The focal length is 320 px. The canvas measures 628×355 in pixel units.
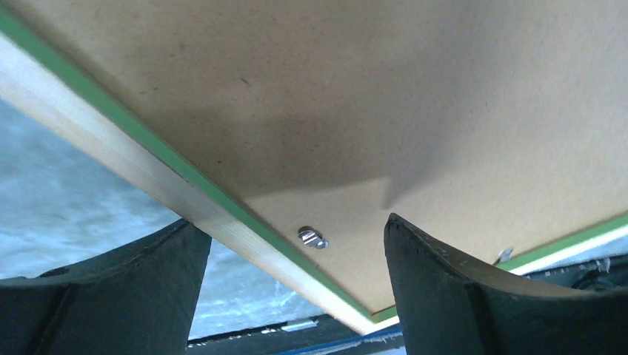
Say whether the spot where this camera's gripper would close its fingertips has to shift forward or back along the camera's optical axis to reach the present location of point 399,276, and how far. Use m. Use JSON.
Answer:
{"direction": "back", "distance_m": 0.026}

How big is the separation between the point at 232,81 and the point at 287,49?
2.0 centimetres

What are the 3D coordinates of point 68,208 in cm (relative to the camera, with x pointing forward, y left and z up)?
(13.3, 10.3, -1.2)

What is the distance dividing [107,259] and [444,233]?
17.1cm

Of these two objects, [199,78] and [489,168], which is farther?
[489,168]

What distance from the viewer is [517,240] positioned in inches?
8.61

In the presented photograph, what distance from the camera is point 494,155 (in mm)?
150

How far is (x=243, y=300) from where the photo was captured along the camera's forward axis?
221 mm

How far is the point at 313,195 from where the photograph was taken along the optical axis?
14.4 centimetres

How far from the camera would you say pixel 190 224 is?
12.3 centimetres

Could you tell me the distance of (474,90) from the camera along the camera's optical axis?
12.2 centimetres

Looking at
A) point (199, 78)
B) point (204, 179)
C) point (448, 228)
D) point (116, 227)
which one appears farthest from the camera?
point (448, 228)

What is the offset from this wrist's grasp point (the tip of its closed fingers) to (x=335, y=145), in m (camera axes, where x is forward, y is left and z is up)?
(-0.023, -0.015, 0.031)

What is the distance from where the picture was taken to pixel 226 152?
0.387ft

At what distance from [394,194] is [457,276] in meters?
0.079

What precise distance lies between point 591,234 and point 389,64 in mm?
226

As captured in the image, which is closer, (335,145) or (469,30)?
(469,30)

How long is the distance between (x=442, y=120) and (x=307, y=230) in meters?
0.080

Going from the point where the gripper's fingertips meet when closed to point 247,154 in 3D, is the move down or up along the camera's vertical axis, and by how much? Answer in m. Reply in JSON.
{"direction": "up", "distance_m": 0.027}

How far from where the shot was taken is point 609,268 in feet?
1.030

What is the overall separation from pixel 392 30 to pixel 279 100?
42mm

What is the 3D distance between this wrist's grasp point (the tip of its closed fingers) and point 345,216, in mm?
24

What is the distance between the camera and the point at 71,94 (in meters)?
0.085

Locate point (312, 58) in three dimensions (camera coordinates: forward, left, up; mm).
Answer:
(100, 0, 38)

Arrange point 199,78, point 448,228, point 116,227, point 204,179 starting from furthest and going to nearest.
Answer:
point 448,228, point 116,227, point 204,179, point 199,78

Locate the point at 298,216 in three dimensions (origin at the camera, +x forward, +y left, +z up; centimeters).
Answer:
(15.1, 0.7, -1.7)

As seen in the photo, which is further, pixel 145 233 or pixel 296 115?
pixel 145 233
